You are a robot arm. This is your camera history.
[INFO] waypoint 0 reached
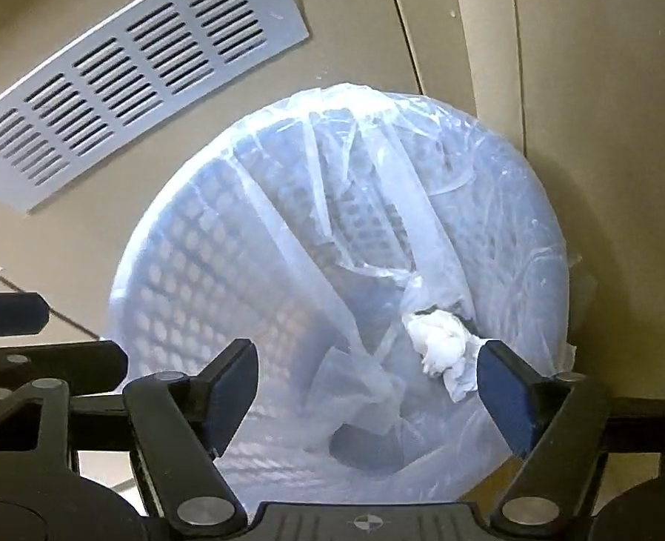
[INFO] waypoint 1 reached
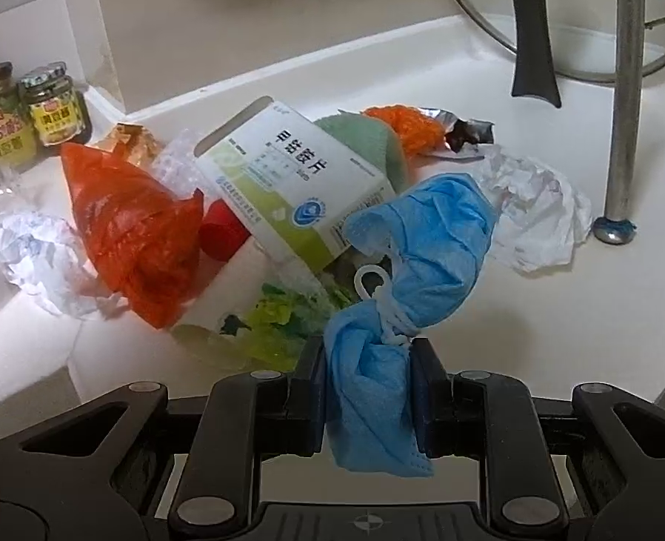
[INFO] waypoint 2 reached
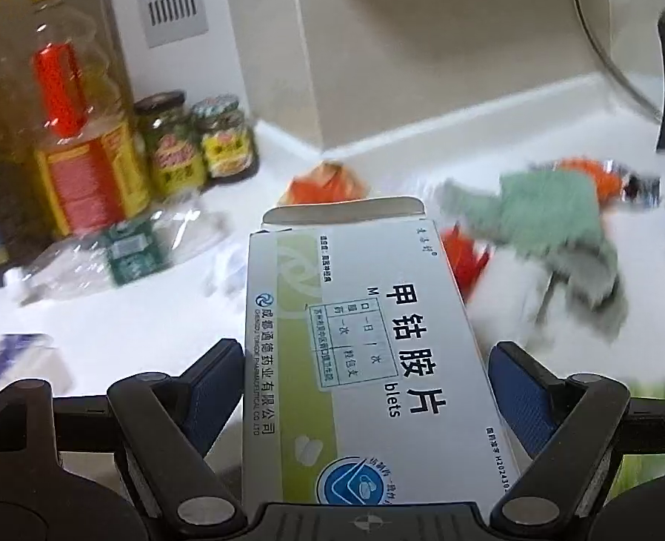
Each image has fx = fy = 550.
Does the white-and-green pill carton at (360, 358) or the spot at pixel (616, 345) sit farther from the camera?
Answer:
The spot at pixel (616, 345).
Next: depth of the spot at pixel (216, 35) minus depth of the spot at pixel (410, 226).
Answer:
About 49.0 centimeters.
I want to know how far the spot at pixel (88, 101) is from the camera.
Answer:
About 52.1 centimeters.
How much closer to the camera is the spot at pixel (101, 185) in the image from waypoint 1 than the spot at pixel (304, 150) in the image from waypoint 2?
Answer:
23.6 centimeters.
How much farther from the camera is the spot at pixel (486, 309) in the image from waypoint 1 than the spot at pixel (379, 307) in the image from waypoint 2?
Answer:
14.8 centimeters.
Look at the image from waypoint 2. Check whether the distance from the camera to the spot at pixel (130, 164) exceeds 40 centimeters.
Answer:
Yes.
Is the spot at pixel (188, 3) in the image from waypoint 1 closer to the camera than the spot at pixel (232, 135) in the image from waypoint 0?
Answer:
No.
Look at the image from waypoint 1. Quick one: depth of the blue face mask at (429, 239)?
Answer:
About 14.0 centimeters.
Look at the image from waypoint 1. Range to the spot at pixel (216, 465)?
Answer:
About 7.0 centimeters.
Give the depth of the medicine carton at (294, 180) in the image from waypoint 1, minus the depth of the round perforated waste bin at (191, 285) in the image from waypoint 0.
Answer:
-5.3 centimeters.
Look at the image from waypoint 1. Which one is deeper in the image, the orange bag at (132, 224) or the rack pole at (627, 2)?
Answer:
The orange bag.
